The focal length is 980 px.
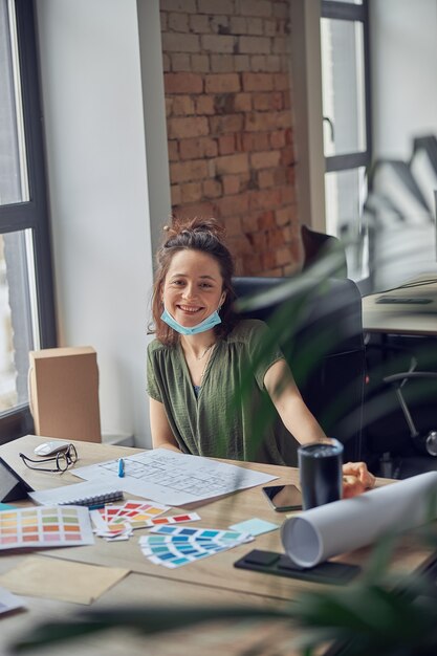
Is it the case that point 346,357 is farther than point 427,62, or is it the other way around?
point 427,62

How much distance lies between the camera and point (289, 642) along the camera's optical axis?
55 cm

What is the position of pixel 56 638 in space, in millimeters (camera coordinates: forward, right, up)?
(364, -60, -115)

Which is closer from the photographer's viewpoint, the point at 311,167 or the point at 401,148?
the point at 311,167

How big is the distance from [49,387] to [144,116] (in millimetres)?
1034

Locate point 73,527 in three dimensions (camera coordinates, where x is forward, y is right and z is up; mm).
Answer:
(1894, -278, -384)

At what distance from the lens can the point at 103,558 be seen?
1756 mm

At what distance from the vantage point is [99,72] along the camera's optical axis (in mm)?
3654

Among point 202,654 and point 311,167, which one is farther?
point 311,167

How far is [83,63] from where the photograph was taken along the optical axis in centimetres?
368

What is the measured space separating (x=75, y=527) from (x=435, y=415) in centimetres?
216

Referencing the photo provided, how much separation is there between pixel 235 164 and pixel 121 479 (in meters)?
2.36

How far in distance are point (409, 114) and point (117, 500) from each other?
15.9ft

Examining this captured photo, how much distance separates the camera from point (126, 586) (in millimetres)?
1626

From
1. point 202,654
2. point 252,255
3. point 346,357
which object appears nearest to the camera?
point 202,654

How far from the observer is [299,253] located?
488 cm

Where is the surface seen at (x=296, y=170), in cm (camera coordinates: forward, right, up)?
(480, 38, 77)

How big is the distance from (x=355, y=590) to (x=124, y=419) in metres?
3.46

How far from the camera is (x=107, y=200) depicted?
373cm

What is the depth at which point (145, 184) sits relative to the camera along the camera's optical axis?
11.9 feet

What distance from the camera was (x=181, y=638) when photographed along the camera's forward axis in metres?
1.41

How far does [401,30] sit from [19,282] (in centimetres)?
357

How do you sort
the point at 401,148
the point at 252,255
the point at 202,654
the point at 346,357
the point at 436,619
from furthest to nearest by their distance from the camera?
the point at 401,148 > the point at 252,255 > the point at 346,357 > the point at 202,654 > the point at 436,619
